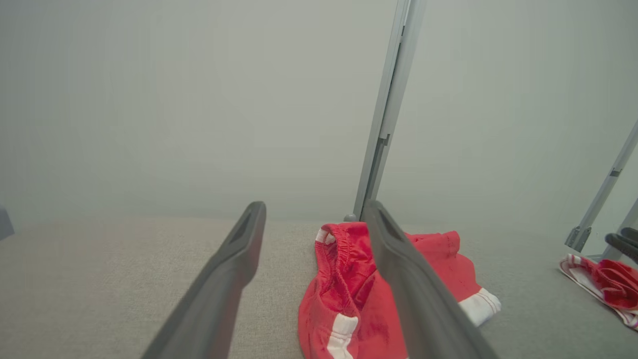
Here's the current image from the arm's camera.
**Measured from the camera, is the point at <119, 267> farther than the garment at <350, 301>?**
yes

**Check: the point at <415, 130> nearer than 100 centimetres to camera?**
yes

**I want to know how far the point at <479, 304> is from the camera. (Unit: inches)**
10.3 inches

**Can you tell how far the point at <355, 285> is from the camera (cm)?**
27.0 centimetres

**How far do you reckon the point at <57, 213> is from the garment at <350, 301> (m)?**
0.800 metres

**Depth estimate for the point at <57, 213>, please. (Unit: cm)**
61.2 centimetres

